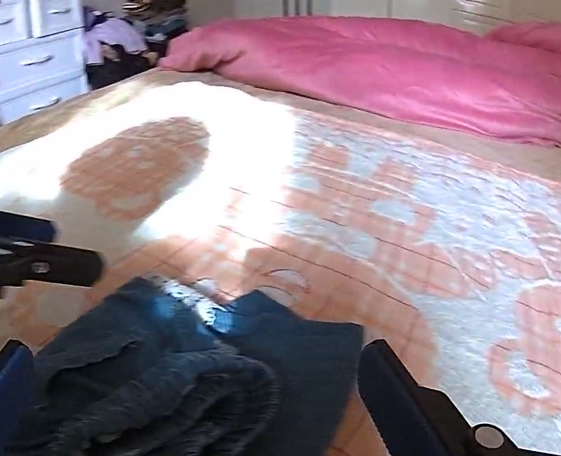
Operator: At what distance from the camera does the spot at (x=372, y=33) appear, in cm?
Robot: The camera sees the spot at (x=372, y=33) at a depth of 113.7 cm.
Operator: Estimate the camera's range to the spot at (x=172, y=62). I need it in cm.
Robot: Relative to the camera, the spot at (x=172, y=62) sits at a depth of 111.1 cm.
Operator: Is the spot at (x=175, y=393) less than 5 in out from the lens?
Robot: no
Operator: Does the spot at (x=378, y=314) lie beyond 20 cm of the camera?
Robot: yes
